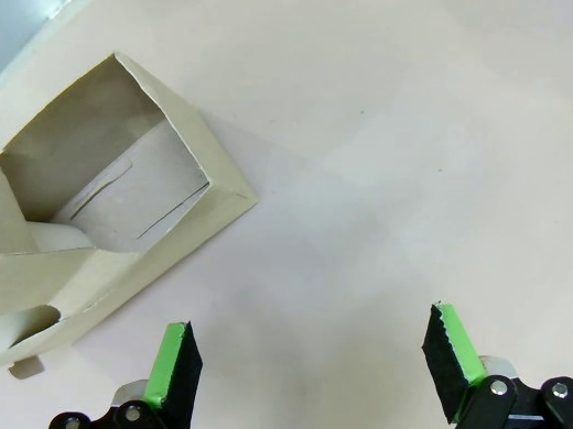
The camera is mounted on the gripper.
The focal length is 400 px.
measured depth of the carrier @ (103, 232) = 10 inches
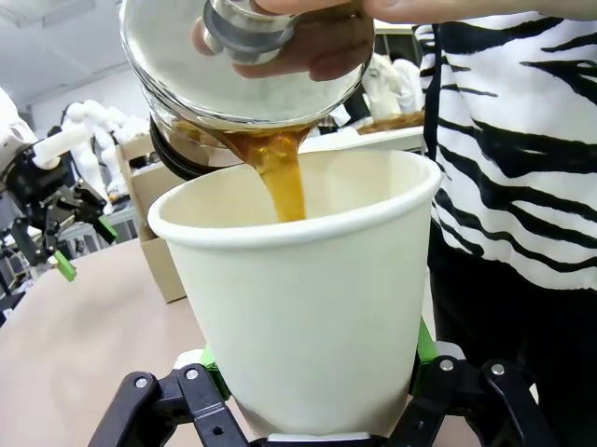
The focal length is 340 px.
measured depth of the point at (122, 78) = 203 inches
